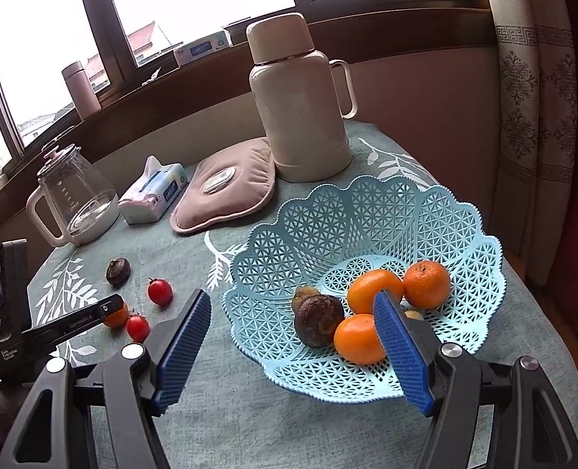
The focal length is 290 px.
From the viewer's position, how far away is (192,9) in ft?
1.840

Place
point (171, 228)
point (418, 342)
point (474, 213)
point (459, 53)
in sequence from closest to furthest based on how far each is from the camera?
point (418, 342) < point (474, 213) < point (171, 228) < point (459, 53)

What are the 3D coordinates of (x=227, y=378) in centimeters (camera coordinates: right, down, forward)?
(-5.1, 12.2, 21.7)

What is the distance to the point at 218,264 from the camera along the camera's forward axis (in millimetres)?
329

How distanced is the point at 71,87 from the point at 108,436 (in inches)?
29.47

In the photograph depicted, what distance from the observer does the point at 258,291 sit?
24.6cm

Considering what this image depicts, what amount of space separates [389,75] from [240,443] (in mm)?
734

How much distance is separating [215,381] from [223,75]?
23.19 inches

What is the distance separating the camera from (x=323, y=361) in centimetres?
19.9

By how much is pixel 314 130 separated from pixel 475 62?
1.985 ft

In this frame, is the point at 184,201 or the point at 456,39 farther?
the point at 456,39

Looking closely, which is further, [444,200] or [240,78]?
[240,78]

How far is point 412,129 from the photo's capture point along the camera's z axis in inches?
26.41

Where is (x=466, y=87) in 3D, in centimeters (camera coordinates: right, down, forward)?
(49.2, -40.0, 60.3)

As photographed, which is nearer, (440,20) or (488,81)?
(440,20)

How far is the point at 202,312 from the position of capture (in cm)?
11.1

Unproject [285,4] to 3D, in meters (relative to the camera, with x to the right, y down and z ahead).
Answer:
(-0.011, -0.607, 0.580)

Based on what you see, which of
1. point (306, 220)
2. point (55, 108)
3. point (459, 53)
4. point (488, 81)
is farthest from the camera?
point (55, 108)

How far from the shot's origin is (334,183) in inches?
15.77

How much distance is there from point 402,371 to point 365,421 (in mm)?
113

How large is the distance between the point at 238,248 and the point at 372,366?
21.2cm

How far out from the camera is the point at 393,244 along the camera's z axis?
0.882ft

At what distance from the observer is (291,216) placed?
28.7cm
